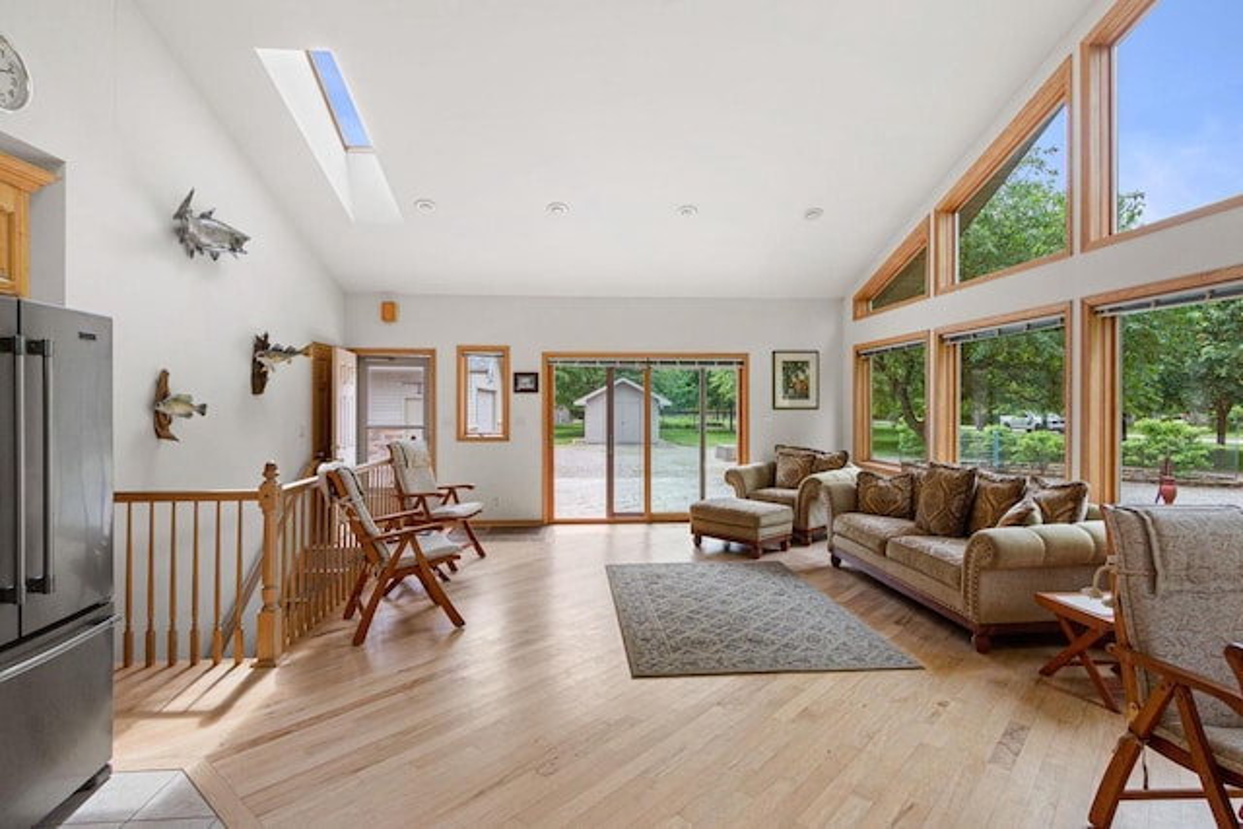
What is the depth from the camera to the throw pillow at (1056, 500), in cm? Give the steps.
Opposite edges: (1031, 497), (1087, 497)
Physical span across the line of sight ≈ 32.2 cm
Span in pixels = 1087 − 1031 = 56 px
Focal length ≈ 630 px
Distance = focal length × physical span / span in pixels = 630 × 32.2 / 56 = 362.2 cm
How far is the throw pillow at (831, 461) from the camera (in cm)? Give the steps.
Opposite edges: (812, 462), (849, 460)
Physical span across the line of sight ≈ 36.8 cm
Span in pixels = √((849 − 812)² + (462 − 460)²) = 37 px
Distance = focal length × physical span / span in pixels = 630 × 36.8 / 37 = 626.6 cm
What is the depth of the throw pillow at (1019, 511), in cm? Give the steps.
Opposite edges: (997, 523), (1042, 522)
Physical span across the line of sight ≈ 26.1 cm
Span in pixels = √((1042 − 997)² + (523 − 522)²) = 45 px
Distance = focal length × physical span / span in pixels = 630 × 26.1 / 45 = 365.4 cm
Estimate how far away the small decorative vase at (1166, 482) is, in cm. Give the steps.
Opposite edges: (1169, 455), (1164, 504)
Physical span across the line of sight ≈ 26.6 cm
Span in pixels = √((1169 − 1164)² + (504 − 455)²) = 49 px
Distance = focal length × physical span / span in pixels = 630 × 26.6 / 49 = 342.0 cm
